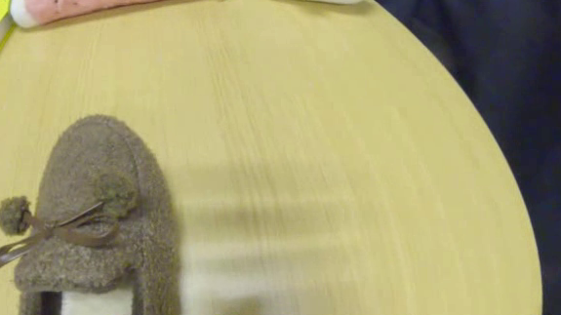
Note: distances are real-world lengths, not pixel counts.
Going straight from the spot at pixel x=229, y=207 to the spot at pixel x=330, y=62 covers 24.2 cm.
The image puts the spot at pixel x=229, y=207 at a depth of 21.5 cm.
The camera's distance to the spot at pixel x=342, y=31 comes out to 41.4 cm.
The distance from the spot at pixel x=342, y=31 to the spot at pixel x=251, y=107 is 24.0 cm.
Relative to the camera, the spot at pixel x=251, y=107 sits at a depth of 28.0 cm.
